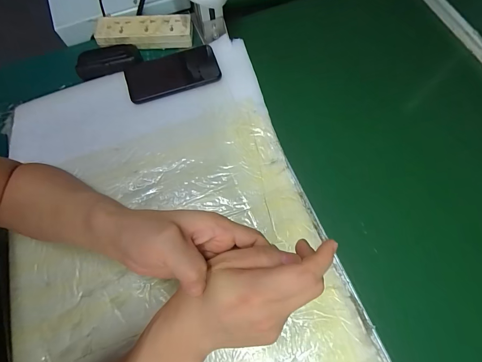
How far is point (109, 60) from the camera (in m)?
0.480
